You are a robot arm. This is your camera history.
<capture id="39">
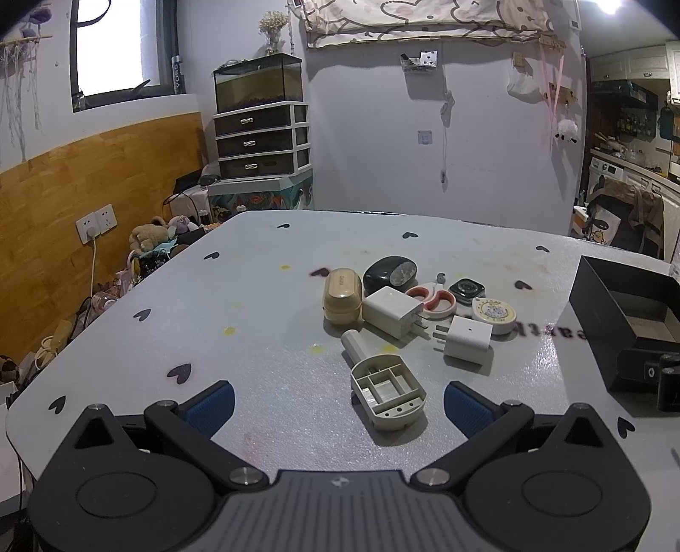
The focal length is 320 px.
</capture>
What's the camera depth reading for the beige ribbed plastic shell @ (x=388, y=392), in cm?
Looks like 24.7cm.

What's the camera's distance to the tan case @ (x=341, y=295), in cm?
The tan case @ (x=341, y=295) sits about 32.1cm away.

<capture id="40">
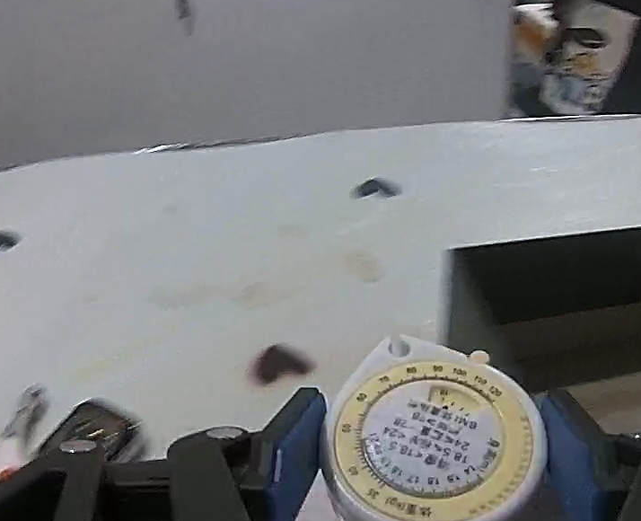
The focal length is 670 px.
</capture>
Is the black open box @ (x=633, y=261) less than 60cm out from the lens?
Yep

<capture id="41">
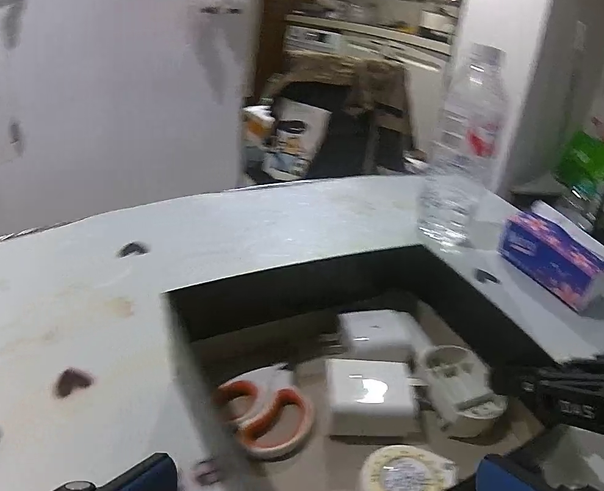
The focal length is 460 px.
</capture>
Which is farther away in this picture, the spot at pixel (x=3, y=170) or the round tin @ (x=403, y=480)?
It would be the spot at pixel (x=3, y=170).

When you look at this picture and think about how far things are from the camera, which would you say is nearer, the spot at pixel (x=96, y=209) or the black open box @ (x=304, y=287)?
That's the black open box @ (x=304, y=287).

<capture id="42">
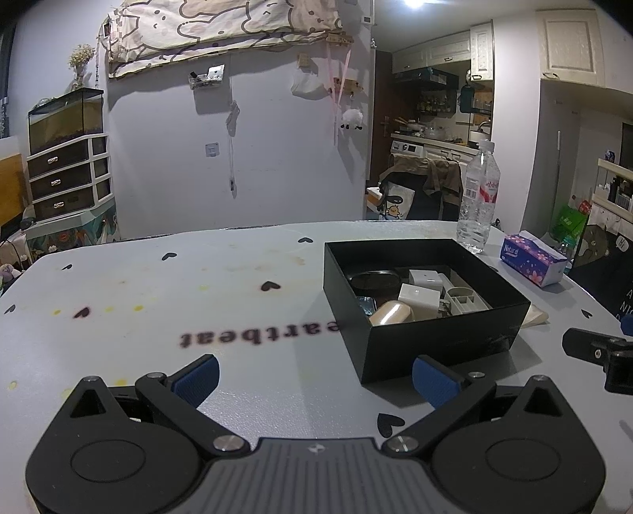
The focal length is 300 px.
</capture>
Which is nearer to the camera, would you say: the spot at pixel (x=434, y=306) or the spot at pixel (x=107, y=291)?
It looks like the spot at pixel (x=434, y=306) is nearer.

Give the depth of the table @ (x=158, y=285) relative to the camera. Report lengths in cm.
Somewhere near 39.6cm.

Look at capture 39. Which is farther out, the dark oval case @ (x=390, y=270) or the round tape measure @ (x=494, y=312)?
It's the dark oval case.

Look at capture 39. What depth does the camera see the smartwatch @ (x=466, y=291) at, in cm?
About 36.0cm from the camera.

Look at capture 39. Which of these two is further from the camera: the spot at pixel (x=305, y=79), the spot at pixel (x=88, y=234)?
The spot at pixel (x=305, y=79) is more distant.

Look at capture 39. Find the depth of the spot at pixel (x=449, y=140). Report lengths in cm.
It's about 102.2cm away.

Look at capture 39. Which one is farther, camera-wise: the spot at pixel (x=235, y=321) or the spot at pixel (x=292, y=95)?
The farther one is the spot at pixel (x=292, y=95).

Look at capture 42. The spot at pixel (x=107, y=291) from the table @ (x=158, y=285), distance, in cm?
approx 9.1cm

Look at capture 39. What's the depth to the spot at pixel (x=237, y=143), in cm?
It's 102.0cm away.

